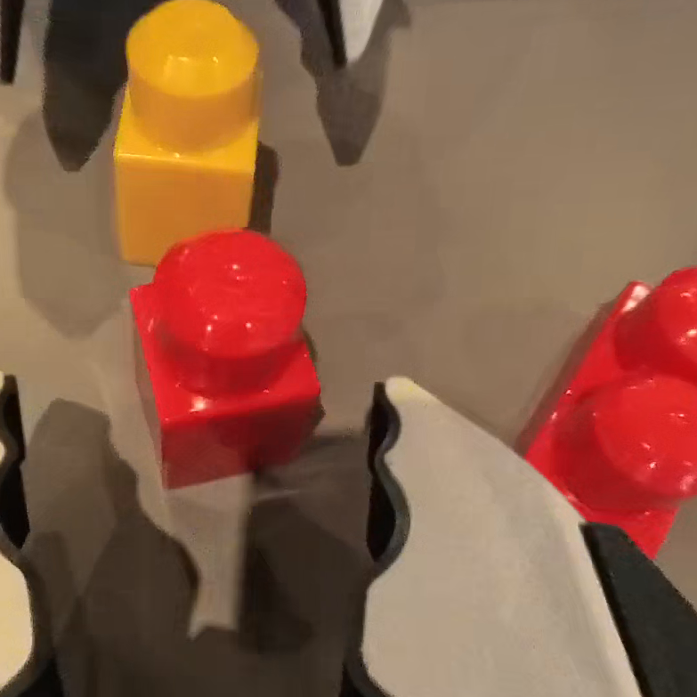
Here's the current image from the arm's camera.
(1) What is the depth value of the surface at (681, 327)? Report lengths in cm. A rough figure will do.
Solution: around 16 centimeters
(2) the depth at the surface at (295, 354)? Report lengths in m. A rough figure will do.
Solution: around 0.14 meters
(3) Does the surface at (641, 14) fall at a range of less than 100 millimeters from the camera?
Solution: no
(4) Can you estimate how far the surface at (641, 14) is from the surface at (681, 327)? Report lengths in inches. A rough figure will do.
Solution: around 6 inches
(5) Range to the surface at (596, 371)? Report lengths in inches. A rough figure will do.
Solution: around 7 inches
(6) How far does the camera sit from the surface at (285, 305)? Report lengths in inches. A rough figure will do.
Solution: around 5 inches
